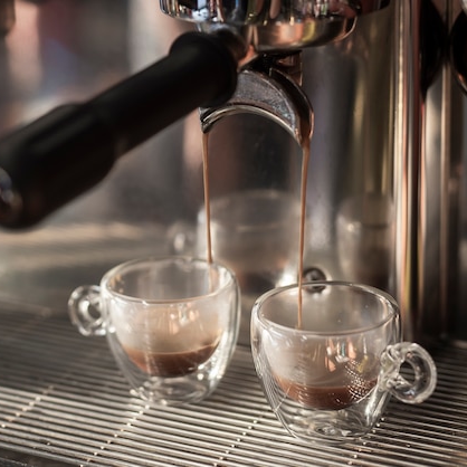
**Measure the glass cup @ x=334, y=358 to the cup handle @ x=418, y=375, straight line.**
Approximately 0.036 m.

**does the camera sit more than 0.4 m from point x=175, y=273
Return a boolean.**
True

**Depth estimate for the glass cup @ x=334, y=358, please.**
0.695 m or so.

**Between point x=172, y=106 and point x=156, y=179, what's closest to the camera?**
Pretty sure it's point x=172, y=106.

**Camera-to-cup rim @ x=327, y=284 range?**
Its depth is about 0.737 m.

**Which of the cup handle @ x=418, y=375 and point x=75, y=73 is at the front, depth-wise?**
the cup handle @ x=418, y=375

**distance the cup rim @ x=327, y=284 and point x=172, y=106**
My estimate is 0.162 m.

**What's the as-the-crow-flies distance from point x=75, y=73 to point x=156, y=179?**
They're about 0.065 m apart.

